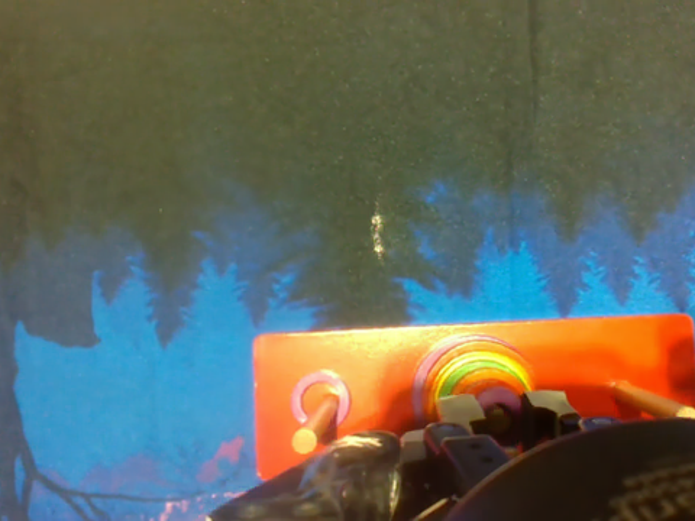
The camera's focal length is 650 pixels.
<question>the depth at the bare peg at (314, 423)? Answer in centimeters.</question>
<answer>22.3 cm.</answer>
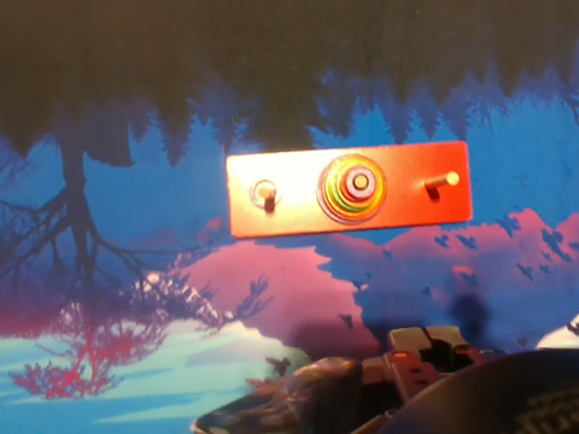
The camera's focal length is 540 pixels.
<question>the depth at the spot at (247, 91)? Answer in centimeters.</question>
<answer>41.1 cm.</answer>
